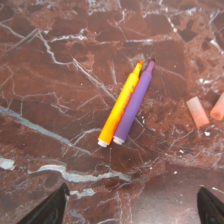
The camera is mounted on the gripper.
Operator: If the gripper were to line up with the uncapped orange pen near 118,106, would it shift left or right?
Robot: Left.
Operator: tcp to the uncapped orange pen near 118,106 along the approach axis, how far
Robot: 10.1cm.
